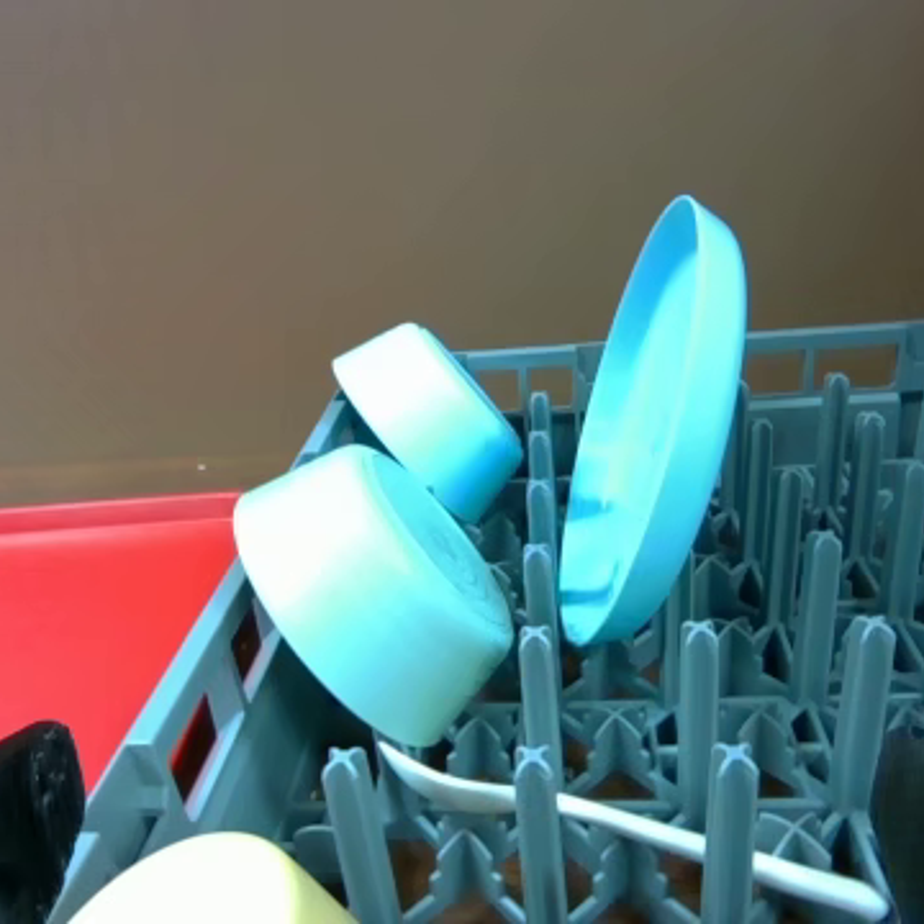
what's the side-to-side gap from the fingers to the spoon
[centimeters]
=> 0.6 centimetres left.
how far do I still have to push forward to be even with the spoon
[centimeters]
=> 13.2 centimetres.
